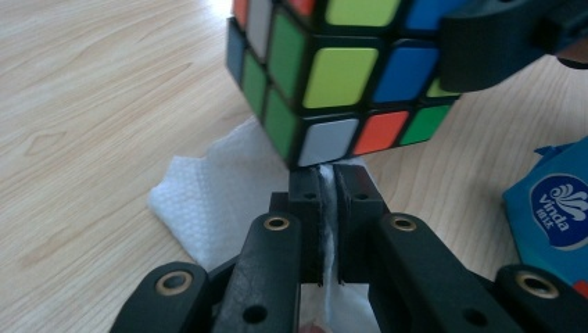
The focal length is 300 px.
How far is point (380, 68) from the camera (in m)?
0.068
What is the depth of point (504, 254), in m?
0.154
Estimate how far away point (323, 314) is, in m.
0.080
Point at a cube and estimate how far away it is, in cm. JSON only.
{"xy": [326, 77], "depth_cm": 6.4}
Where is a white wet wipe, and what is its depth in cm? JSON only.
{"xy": [208, 201], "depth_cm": 13.9}
